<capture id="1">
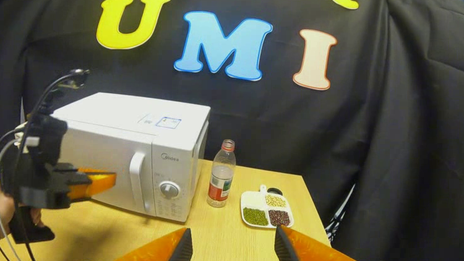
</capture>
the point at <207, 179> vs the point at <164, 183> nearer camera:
point at <164, 183>
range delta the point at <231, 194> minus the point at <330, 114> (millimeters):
-188
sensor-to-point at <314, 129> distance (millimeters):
796
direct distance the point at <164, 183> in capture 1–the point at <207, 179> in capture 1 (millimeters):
284
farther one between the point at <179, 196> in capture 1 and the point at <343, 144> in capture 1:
point at <343, 144> in capture 1
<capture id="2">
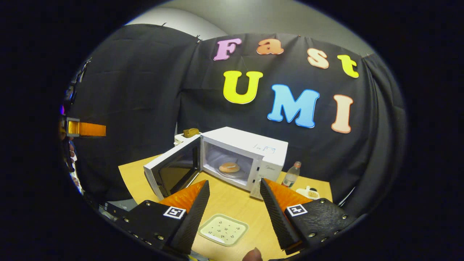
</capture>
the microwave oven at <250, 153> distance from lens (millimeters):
440
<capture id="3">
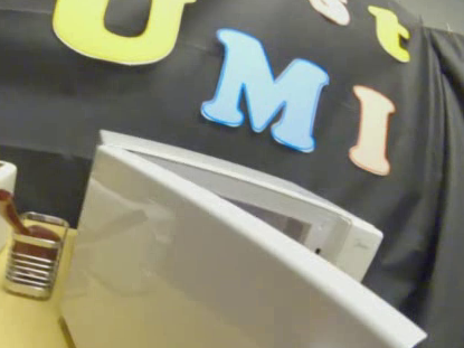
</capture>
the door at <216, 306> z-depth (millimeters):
199
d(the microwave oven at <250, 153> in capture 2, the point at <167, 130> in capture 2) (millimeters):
998
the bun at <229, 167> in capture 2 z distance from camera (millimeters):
562
